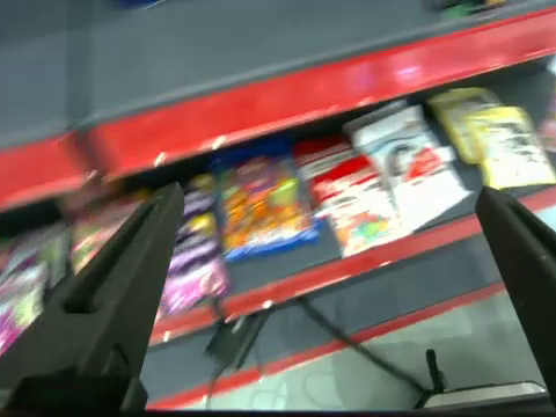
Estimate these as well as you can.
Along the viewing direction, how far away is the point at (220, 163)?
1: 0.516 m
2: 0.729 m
2
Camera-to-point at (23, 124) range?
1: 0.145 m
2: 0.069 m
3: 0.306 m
3
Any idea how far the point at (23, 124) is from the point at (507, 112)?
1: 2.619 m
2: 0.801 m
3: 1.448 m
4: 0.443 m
2
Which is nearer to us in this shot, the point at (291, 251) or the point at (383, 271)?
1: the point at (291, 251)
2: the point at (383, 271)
1
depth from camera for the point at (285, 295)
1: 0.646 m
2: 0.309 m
1
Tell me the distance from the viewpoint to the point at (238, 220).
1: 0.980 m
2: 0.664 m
2
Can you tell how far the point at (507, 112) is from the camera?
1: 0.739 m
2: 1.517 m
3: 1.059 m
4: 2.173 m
1
